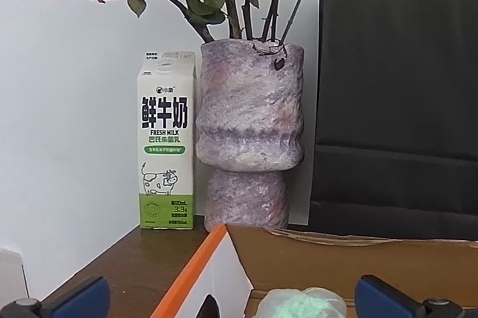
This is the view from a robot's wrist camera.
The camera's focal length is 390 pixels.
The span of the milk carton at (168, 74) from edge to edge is 7 cm.
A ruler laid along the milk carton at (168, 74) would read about 23 cm.
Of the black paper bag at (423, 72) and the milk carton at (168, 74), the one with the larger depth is the milk carton.
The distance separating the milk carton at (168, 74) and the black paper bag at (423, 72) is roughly 30 cm.
